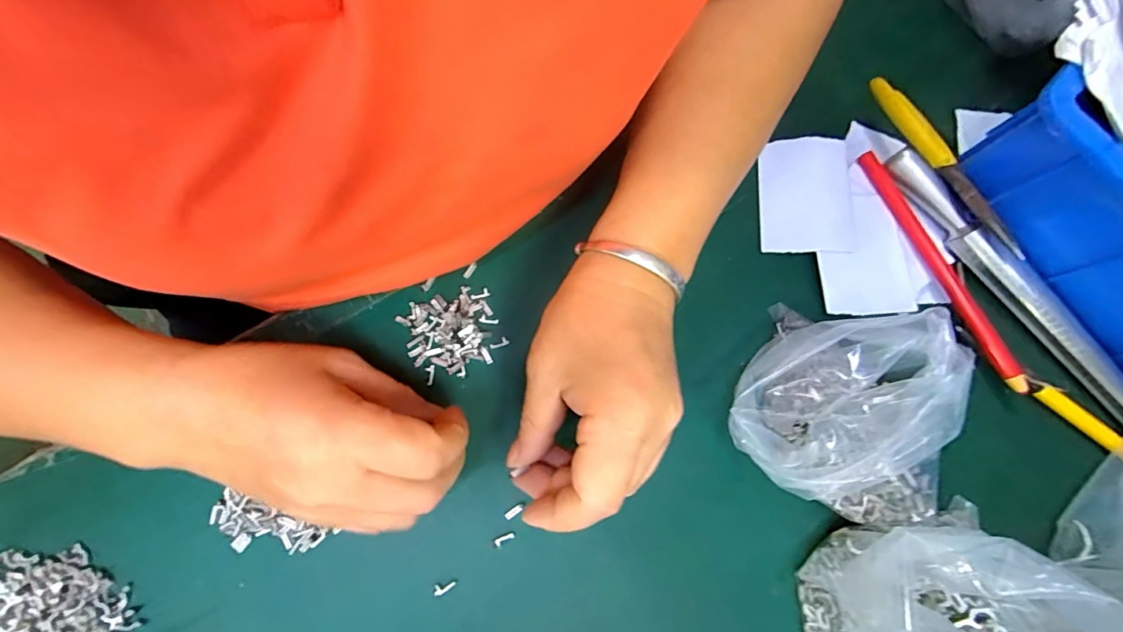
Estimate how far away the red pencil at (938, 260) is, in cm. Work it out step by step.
Opposite edges: (861, 154), (1026, 394)
Physical size across the line of sight ≈ 17.0 cm
Size in pixels = √((1026 − 861)² + (394 − 154)²) = 291 px
Focal length ≈ 480 px
Depth = focal length × physical size ÷ size in pixels = 480 × 17.0 ÷ 291 = 28.0 cm
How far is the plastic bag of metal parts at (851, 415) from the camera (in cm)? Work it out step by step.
Opposite edges: (728, 415), (965, 415)
Physical size across the line of sight ≈ 12.2 cm
Size in pixels = 965 − 728 = 237 px
Depth = focal length × physical size ÷ size in pixels = 480 × 12.2 ÷ 237 = 24.7 cm
